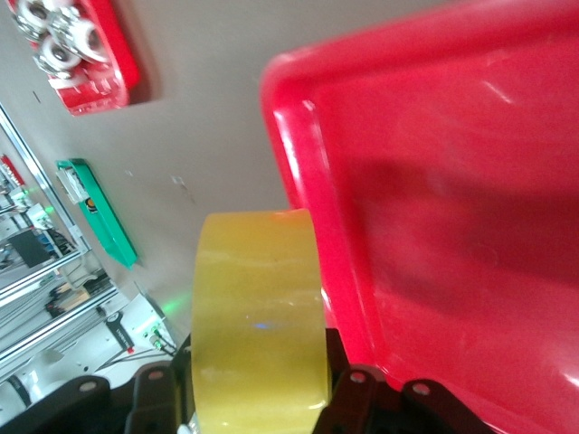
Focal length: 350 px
Where in the image do you see the tape, and how far from the camera (in m)?
(258, 308), 0.131 m
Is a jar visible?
no
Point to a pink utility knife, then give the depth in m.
no pink utility knife visible
What's the straight distance from the tray at (451, 181) over to pixel (143, 339), in m? Just the number.
1.168
